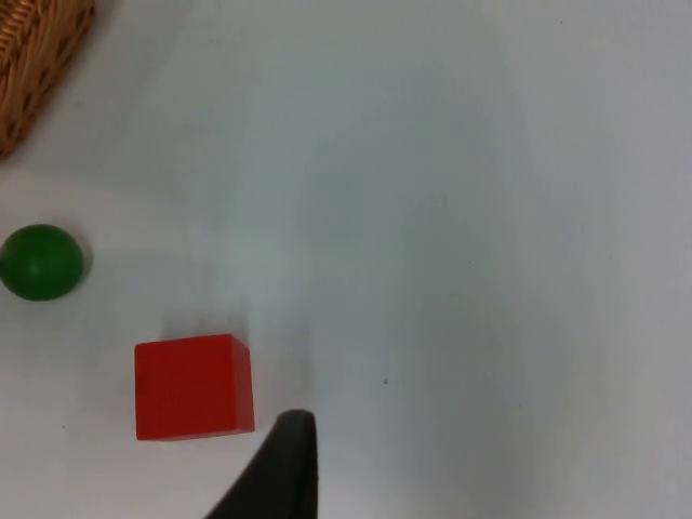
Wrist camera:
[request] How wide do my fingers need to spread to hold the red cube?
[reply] approximately 6.3 cm
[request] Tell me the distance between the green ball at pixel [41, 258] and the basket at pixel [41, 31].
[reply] approximately 13.0 cm
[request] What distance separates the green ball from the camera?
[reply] approximately 36.5 cm
